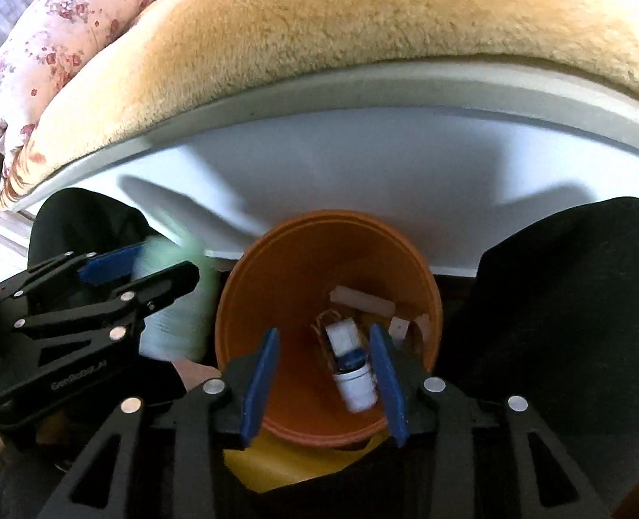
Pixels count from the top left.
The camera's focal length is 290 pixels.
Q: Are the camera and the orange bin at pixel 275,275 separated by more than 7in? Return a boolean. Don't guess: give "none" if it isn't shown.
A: true
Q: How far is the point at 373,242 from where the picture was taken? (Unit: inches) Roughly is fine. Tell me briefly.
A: I'd estimate 12in.
